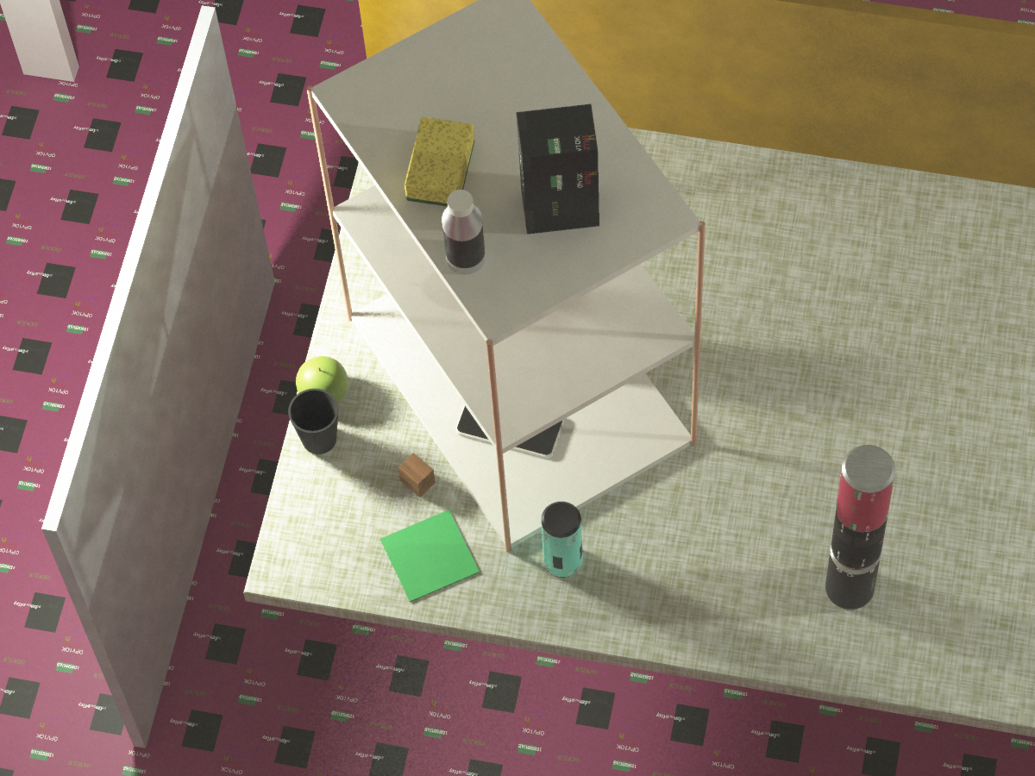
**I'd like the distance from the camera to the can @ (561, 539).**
Approximately 380 cm.

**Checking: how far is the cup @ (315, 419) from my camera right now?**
402 cm from the camera.

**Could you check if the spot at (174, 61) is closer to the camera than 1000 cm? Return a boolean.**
true

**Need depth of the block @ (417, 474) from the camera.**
That's 395 cm.

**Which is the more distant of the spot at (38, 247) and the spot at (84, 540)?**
The more distant is the spot at (38, 247).

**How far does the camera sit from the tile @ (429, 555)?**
The depth is 393 cm.

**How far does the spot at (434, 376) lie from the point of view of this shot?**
Approximately 405 cm.

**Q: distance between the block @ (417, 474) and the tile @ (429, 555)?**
That's roughly 11 cm.

